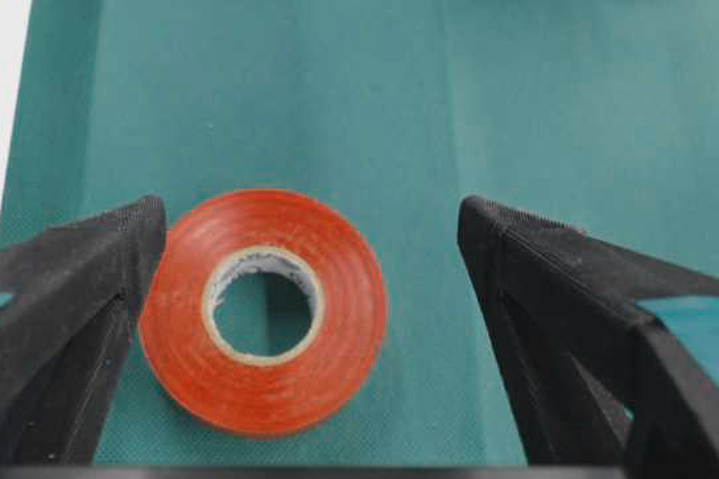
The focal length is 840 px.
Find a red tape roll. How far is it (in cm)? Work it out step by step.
Pixel: (239, 234)
Edges: (227, 430), (305, 196)
Size in the image = √((305 − 227)² + (430 − 196)²) = 247 px
True size ≈ 7.2 cm
Distance from the camera = focal length × true size ÷ size in the image = 840 × 7.2 ÷ 247 = 24.5 cm
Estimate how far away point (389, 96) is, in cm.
29.6
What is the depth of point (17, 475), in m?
0.09
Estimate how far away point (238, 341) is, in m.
0.26
